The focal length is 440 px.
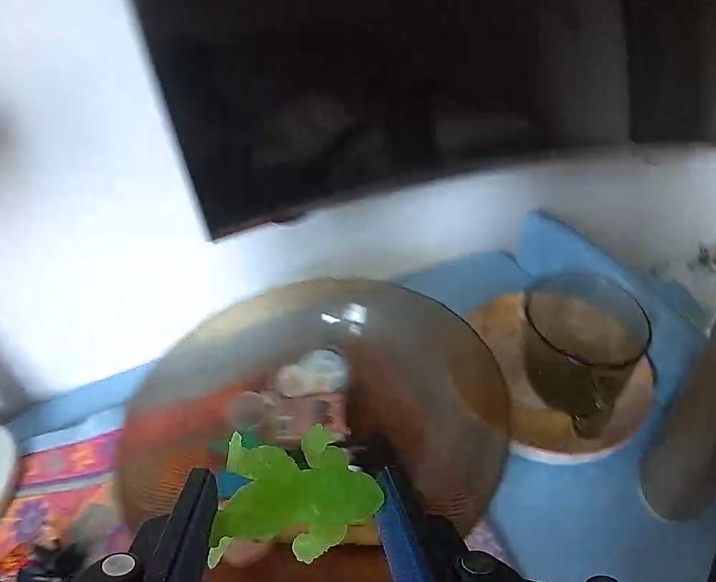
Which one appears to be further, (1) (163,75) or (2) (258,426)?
(2) (258,426)

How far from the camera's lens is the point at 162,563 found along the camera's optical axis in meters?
0.06

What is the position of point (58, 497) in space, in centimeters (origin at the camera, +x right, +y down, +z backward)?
(-26.7, 17.8, -29.7)

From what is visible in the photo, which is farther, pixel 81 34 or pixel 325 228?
pixel 325 228

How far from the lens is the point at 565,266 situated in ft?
1.39

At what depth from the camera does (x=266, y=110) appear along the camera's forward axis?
0.886 ft

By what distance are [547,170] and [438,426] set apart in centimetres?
35.5

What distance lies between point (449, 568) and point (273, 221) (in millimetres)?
276

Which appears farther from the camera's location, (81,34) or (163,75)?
(81,34)

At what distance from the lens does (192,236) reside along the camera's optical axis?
397 mm

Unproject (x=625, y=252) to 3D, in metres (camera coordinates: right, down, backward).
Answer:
(0.450, -0.082, -0.644)

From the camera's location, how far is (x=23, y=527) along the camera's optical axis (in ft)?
0.88

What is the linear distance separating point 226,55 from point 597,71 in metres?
0.32

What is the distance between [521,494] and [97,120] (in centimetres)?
44.5

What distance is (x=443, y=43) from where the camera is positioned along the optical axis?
283 mm

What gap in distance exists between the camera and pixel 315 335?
0.38 metres

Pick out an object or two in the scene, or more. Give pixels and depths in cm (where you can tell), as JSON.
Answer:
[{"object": "saucer", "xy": [624, 423], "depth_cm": 28.3}, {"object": "dark television", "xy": [430, 37], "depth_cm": 27.8}, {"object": "smoky brown glass plate", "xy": [430, 346]}, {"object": "brown glass cup", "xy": [581, 346]}]

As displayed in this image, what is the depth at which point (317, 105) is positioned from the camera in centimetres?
28.0
